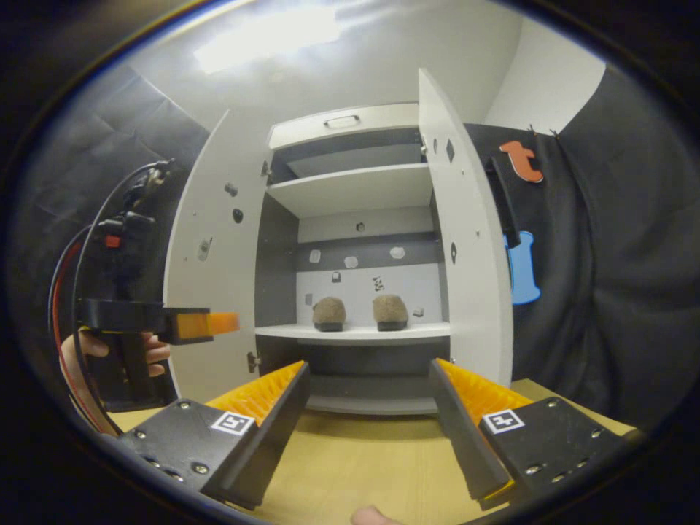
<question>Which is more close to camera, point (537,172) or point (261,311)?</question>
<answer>Point (261,311).</answer>
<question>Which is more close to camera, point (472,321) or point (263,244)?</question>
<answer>Point (472,321).</answer>
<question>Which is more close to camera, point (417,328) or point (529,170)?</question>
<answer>Point (417,328).</answer>
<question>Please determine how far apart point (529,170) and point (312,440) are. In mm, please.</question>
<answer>About 1355 millimetres.</answer>
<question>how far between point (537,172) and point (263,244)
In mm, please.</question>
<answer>About 1164 millimetres.</answer>
